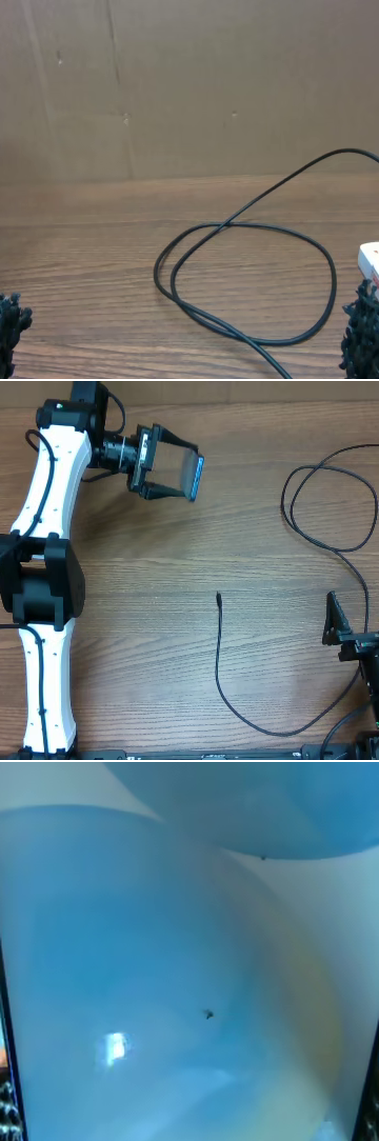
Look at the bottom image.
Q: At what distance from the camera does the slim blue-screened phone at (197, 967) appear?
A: 79 mm
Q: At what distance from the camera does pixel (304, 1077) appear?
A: 85 mm
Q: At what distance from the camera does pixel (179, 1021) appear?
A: 83 mm
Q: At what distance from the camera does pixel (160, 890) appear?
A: 74 mm
